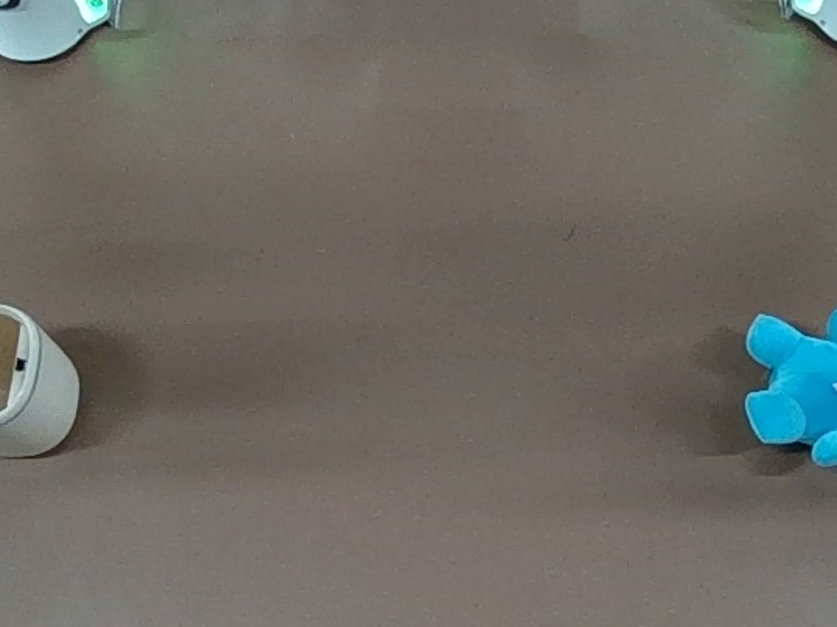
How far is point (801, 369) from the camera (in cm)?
105.0
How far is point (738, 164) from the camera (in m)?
1.221
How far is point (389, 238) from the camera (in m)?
1.197
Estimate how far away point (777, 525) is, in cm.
106.6
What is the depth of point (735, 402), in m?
1.109
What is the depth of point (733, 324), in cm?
114.9
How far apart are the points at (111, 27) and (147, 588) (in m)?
0.714
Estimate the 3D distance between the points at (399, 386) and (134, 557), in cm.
33.2
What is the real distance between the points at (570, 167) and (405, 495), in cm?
44.5
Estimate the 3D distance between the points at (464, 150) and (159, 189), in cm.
36.9
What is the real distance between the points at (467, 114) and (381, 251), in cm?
20.7
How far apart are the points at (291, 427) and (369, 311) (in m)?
0.158
